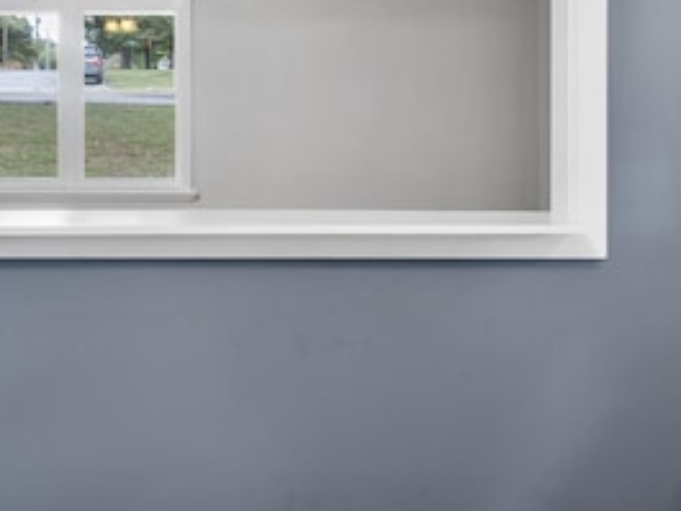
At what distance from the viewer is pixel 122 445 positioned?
9.29 feet

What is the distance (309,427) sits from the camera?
9.45ft

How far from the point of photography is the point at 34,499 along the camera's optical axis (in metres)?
2.81

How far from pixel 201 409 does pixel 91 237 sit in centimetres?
54

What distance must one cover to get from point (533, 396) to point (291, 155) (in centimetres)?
335

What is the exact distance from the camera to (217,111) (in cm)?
602

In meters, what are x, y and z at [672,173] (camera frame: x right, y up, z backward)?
(0.83, 0.21, -2.91)

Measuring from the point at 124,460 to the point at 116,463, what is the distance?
0.02m

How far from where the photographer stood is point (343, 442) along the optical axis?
9.48 feet

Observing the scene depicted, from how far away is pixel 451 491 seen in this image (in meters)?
2.91

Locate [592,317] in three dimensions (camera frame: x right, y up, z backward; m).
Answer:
(0.64, -0.16, -2.92)

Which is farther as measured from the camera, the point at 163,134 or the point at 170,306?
the point at 163,134

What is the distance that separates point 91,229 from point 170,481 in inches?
27.4

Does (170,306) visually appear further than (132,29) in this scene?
No

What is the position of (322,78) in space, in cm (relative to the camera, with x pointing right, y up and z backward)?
(-11, 97, -603)

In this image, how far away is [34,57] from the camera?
20.0ft

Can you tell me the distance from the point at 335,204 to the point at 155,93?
118cm

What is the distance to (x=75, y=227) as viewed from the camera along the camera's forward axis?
108 inches

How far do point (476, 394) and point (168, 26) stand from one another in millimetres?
3754

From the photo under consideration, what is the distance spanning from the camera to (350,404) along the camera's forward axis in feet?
9.48

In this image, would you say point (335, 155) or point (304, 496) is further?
point (335, 155)
